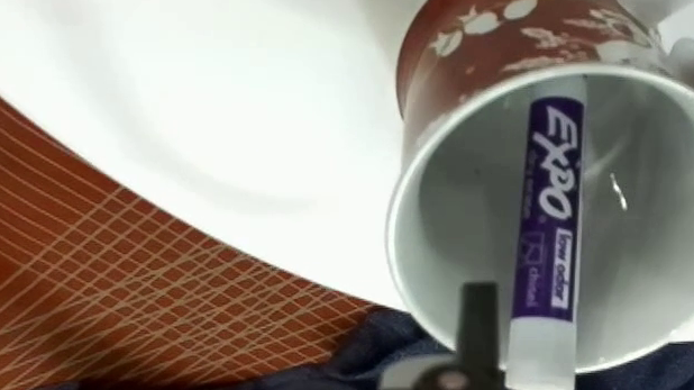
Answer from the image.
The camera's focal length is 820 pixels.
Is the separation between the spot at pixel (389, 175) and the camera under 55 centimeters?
yes
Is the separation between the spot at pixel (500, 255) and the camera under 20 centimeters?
no
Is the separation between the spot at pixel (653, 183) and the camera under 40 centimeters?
yes
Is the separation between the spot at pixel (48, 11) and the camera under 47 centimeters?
yes
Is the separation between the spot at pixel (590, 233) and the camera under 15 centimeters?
no
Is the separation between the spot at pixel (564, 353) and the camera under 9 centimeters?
no
